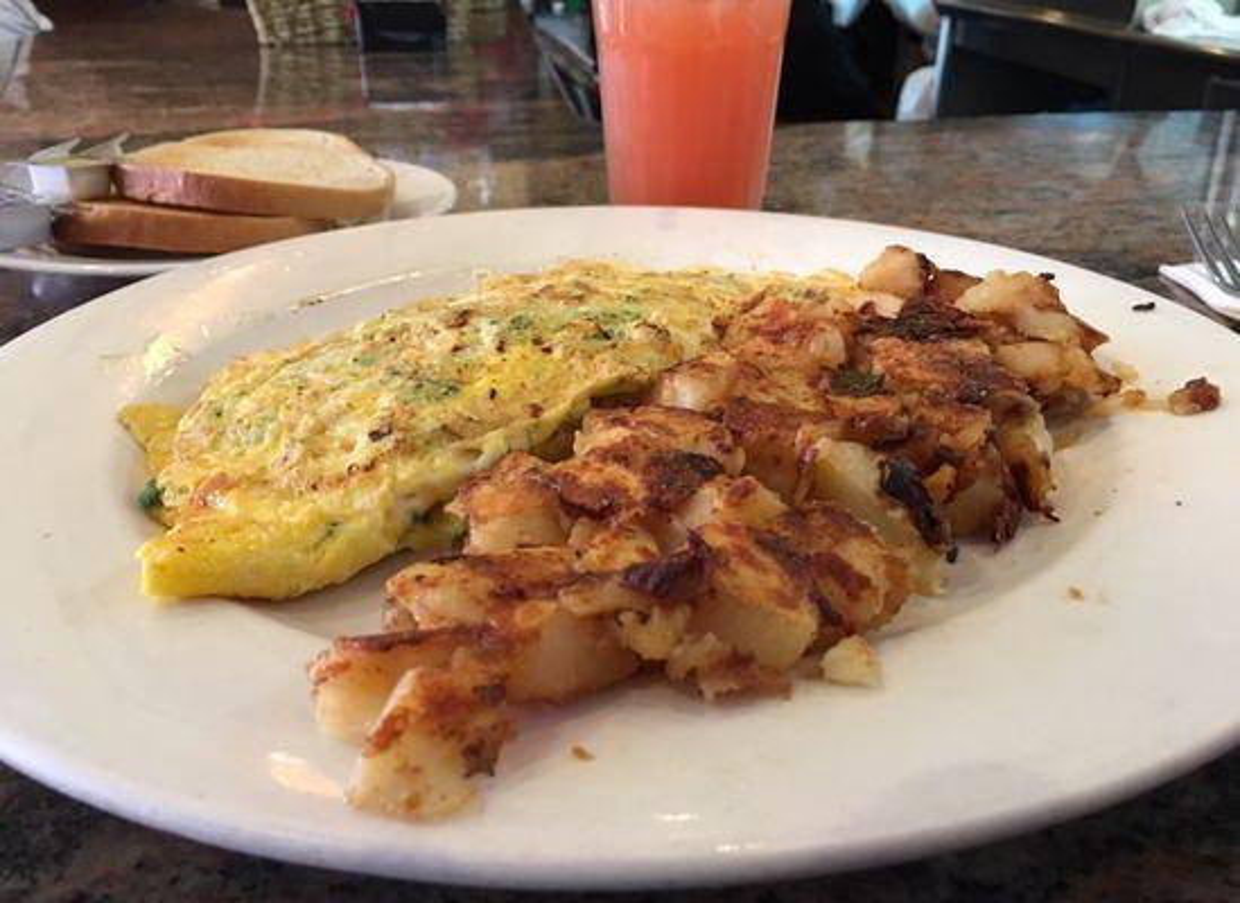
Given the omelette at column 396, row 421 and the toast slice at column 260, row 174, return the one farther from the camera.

toast slice

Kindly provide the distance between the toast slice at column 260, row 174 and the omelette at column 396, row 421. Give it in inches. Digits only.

10.0

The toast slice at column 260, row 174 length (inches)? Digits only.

3.9

